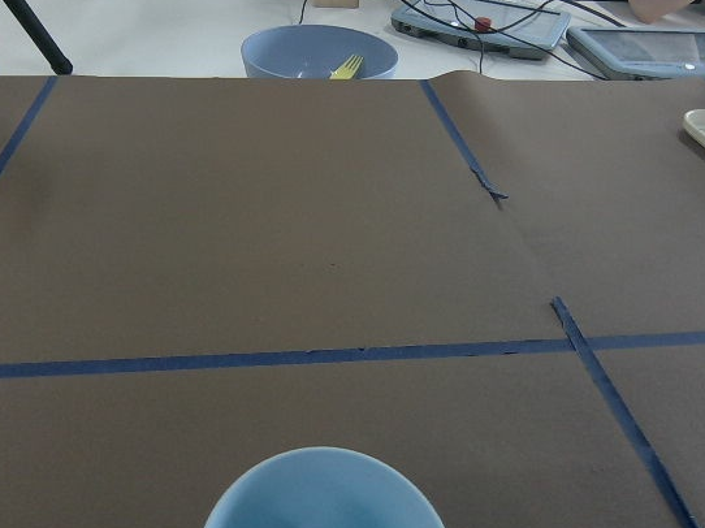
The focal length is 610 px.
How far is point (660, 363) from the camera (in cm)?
36.1
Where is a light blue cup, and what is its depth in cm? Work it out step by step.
Position in the image: (310, 489)
Opposite edges: (226, 490), (419, 490)
Apparent size = 419 − 226 = 193 px
Real size ≈ 6.1 cm
Distance from the camera = focal length × real size / apparent size = 610 × 6.1 / 193 = 19.3 cm
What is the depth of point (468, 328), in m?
0.376
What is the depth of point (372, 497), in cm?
20.2
